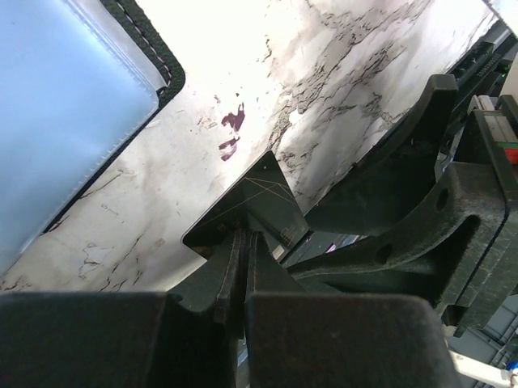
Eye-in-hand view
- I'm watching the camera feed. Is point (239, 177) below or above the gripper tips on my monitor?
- Above.
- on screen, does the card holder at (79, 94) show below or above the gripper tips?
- Above.
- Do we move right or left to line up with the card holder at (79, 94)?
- Left.
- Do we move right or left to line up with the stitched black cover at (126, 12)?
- Left.
